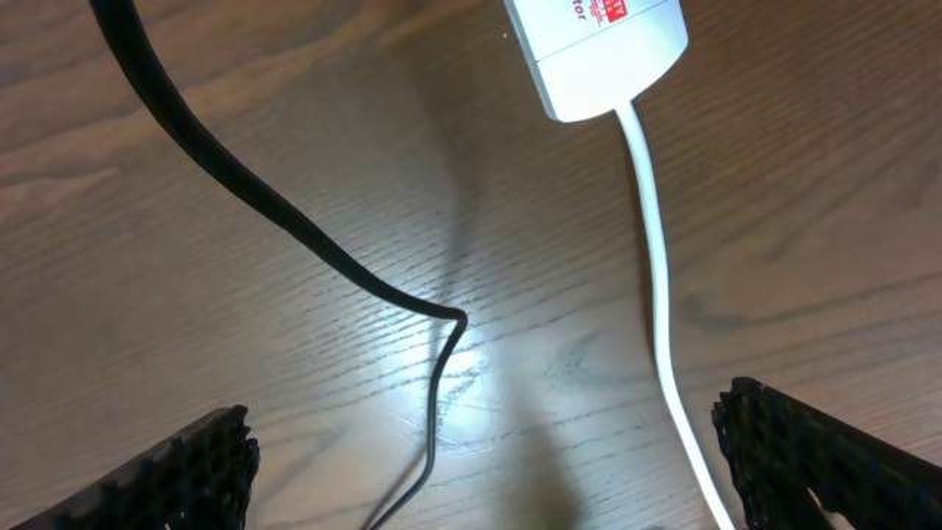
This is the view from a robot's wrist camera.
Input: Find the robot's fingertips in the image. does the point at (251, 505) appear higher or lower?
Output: Lower
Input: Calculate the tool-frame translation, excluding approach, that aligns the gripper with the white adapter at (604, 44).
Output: Right by 54 millimetres, up by 72 millimetres
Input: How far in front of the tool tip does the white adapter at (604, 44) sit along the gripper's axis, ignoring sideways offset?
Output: Approx. 139 millimetres
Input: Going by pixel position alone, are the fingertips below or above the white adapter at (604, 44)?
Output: Below
